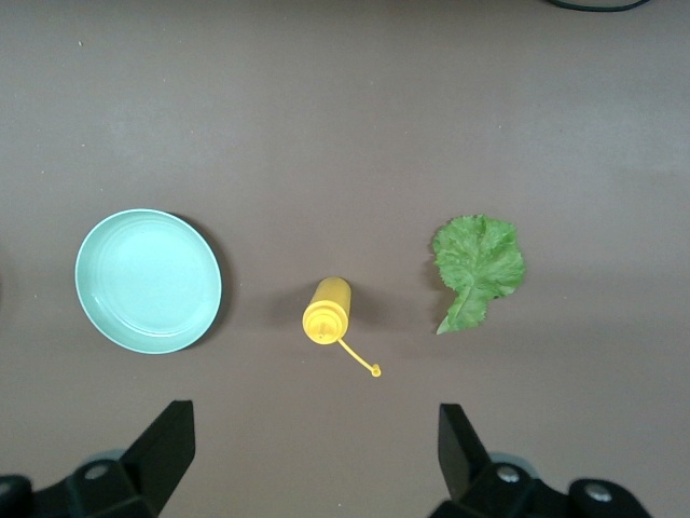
- Where would you grab the leaf at 480,261, its left or right side, to pull it in toward the middle of the image?
(A) right (B) left
- (B)
- In a vertically flipped version of this photo, is the leaf at 480,261 on the right or left?
(A) left (B) right
- (B)
